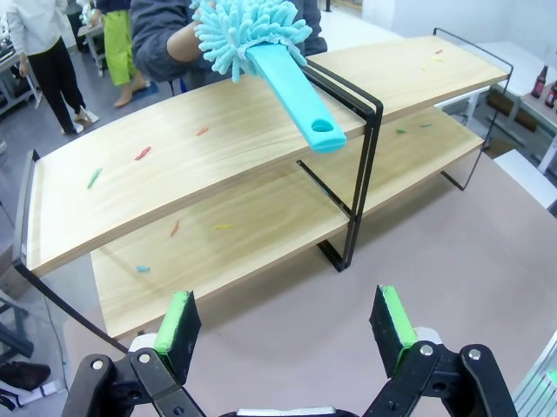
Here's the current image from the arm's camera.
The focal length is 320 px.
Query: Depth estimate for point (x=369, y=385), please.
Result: About 18.2 in
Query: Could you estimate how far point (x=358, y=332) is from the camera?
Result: About 20.7 in
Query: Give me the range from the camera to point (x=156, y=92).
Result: About 116.9 in
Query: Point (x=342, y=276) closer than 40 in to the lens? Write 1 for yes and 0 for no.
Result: 1
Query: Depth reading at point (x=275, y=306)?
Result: About 22.3 in
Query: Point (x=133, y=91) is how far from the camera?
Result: About 116.8 in
